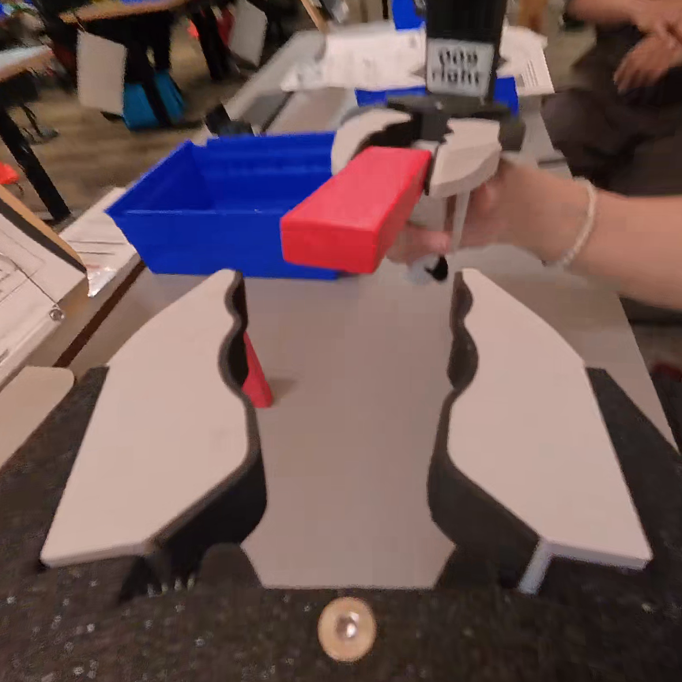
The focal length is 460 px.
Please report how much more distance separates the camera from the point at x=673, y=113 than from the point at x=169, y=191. 0.346 metres.
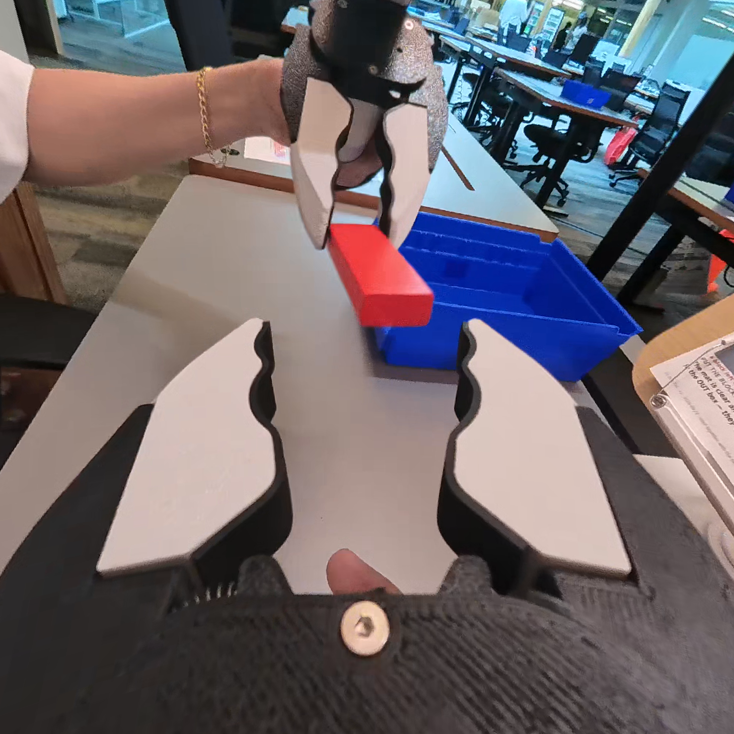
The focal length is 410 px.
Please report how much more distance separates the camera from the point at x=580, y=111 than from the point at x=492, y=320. 2.314 metres.
